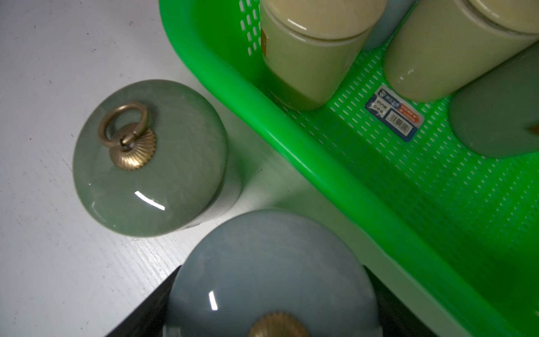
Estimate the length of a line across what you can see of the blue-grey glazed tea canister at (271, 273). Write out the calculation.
Actual size ≈ 7.3 cm
Edge pixels: (177, 273), (366, 273)
Size in pixels = 366 - 177 = 189 px
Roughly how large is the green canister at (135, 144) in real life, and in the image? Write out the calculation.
Actual size ≈ 7.8 cm
Edge pixels: (97, 106), (202, 211)
Size in pixels = √((202 - 97)² + (211 - 106)²) = 148 px
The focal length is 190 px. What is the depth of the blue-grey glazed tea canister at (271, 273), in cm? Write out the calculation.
Distance = focal length · actual size / size in pixels = 190 · 7.3 / 189 = 7.3 cm
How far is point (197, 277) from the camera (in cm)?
6.9
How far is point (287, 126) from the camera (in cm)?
8.9
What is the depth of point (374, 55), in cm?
20.7
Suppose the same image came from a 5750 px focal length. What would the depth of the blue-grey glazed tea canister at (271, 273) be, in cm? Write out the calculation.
Distance = focal length · actual size / size in pixels = 5750 · 7.3 / 189 = 222.1 cm
